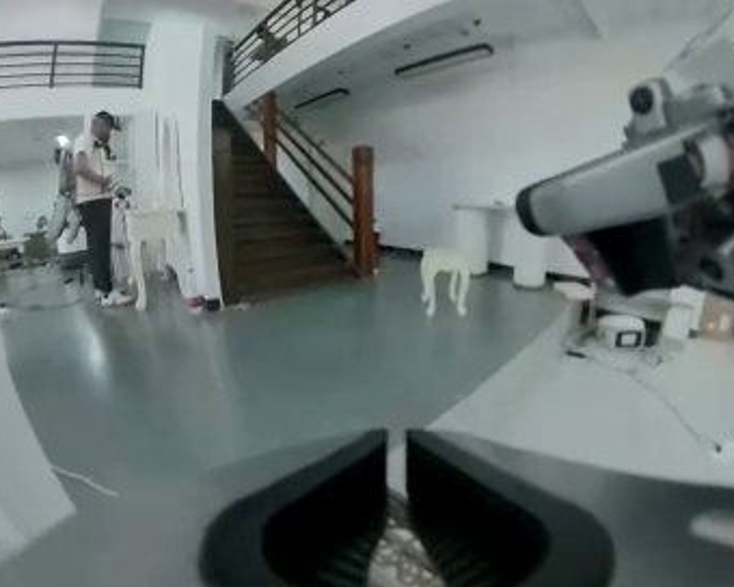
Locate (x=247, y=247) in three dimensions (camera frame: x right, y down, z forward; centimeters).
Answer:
(-110.9, -42.1, 289.0)

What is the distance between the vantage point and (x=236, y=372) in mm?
1503

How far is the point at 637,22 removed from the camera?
1.755 meters

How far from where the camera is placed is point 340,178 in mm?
4495

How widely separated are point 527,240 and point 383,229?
7.851 ft

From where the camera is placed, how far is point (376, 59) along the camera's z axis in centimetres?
348.5

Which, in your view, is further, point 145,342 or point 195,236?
point 195,236

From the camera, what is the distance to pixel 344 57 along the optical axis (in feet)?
9.785

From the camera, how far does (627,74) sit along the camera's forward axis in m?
2.011

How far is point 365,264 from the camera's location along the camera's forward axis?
323.5 centimetres

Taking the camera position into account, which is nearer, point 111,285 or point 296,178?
point 111,285

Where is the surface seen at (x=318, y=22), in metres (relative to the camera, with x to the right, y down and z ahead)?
(-0.653, -3.407, 3.314)

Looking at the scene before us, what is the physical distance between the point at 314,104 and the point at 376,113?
1.068 metres

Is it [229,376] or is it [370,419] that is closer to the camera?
[370,419]

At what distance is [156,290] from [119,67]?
4.565 m

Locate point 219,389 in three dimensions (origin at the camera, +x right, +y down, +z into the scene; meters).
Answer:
(-0.651, 0.428, 1.351)

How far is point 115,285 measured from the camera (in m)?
2.946

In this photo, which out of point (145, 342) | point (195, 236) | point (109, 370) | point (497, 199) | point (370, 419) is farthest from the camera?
point (497, 199)

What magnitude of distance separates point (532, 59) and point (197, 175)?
3.279 metres

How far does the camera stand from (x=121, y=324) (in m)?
1.997

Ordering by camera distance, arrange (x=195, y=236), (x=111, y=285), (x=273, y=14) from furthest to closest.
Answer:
(x=273, y=14) → (x=111, y=285) → (x=195, y=236)

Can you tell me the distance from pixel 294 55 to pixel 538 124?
2.962 meters

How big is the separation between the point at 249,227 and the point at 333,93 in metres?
2.423
